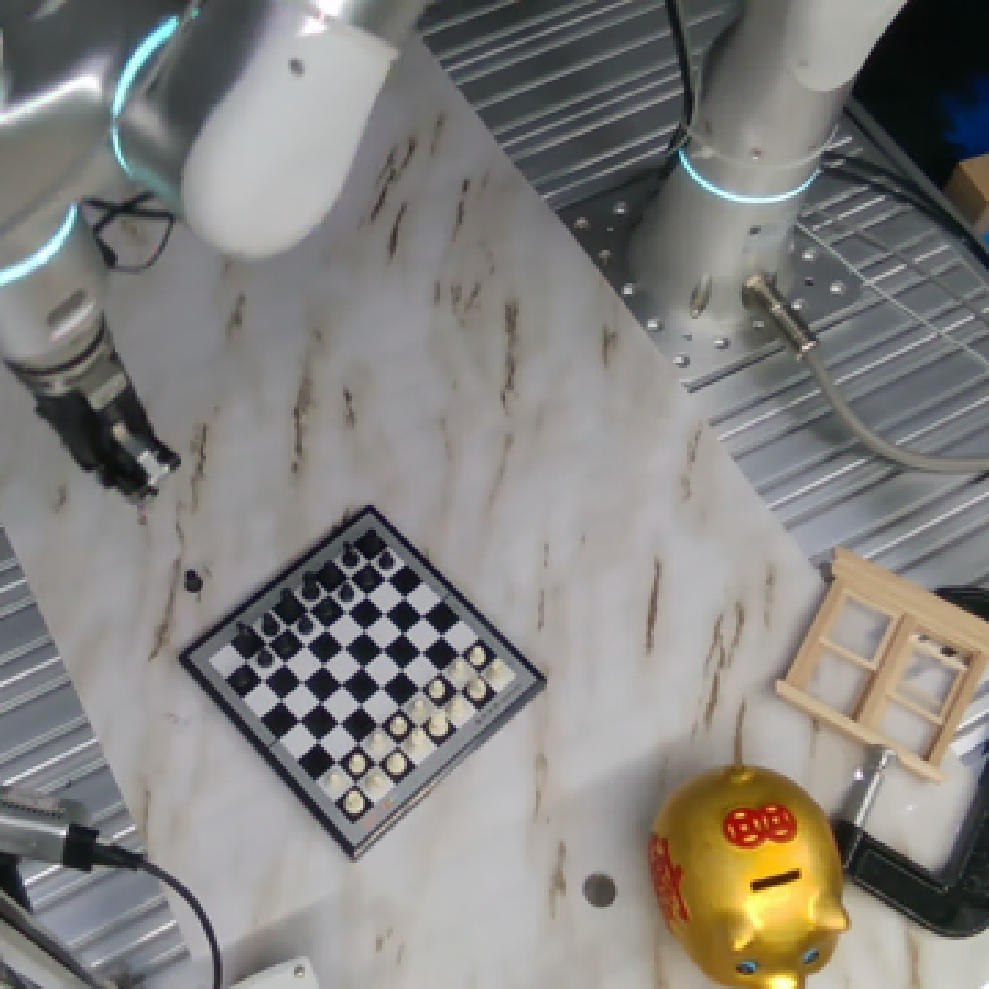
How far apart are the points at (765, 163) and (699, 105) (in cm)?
7.2
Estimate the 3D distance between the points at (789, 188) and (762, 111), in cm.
10.2
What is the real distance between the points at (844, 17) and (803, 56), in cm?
4.2
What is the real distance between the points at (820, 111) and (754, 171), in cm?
7.3
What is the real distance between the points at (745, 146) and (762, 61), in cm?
8.4
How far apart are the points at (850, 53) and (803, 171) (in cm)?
13.2
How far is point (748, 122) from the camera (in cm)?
100.6
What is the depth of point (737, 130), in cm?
101.8
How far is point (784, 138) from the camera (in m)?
1.01
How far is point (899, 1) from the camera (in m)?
0.92
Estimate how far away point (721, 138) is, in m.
1.04
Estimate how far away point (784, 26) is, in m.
0.91
